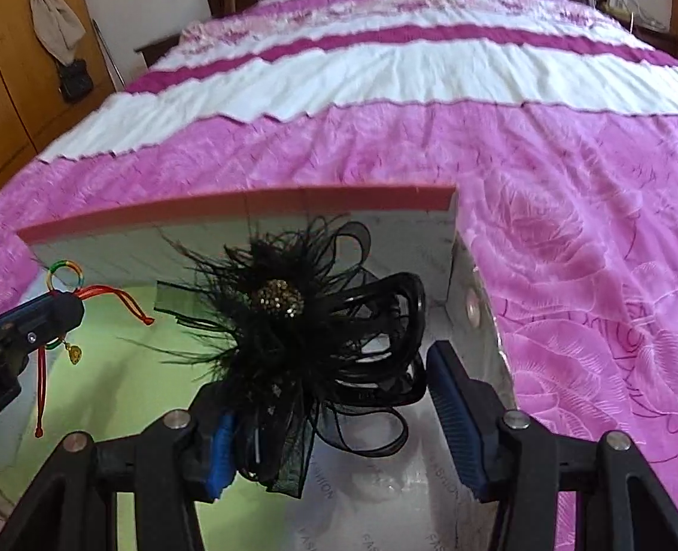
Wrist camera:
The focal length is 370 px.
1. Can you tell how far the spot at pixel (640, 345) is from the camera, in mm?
Approximately 138 mm
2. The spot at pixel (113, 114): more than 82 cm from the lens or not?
No
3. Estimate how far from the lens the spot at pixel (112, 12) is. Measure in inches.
Approximately 57.2 in
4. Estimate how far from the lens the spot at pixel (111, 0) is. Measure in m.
Approximately 1.392 m
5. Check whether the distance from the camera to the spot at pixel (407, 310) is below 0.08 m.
No
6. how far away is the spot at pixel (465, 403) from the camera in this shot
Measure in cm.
Approximately 7.9 cm
